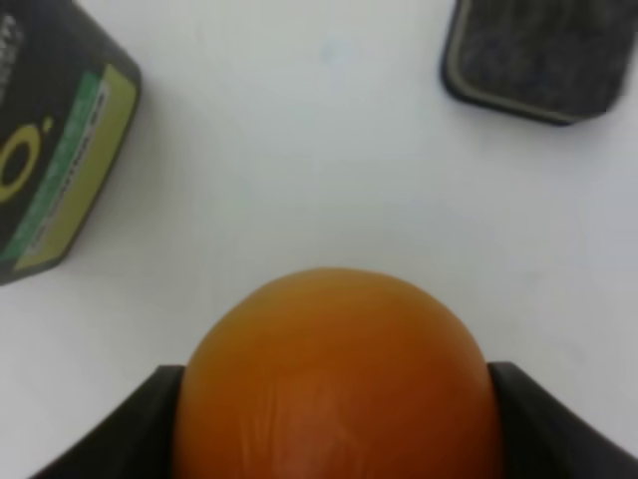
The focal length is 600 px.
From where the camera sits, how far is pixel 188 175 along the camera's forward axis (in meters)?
0.17

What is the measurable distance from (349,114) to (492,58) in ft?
0.14

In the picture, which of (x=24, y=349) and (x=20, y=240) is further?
(x=24, y=349)

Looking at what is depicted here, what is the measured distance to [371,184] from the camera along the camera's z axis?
0.18 meters

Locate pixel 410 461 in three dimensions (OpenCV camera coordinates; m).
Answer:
(0.013, 0.030, 0.084)

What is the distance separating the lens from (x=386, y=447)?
0.08 m

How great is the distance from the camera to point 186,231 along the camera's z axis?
0.581 ft

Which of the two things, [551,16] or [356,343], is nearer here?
[356,343]

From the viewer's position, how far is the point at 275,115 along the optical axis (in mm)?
175

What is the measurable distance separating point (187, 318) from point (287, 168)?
2.13 inches

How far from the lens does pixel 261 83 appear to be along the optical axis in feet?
0.57

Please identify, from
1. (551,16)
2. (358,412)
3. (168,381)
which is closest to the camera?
(358,412)

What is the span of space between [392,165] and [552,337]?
0.07 metres

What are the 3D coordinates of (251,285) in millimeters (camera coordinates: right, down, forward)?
(-20, 13, 181)

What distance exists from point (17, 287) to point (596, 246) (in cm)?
17.4

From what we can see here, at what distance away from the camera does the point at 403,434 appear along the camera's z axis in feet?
0.28

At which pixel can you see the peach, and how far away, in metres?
(334, 383), 0.086 metres

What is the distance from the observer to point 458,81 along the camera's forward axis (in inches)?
6.59
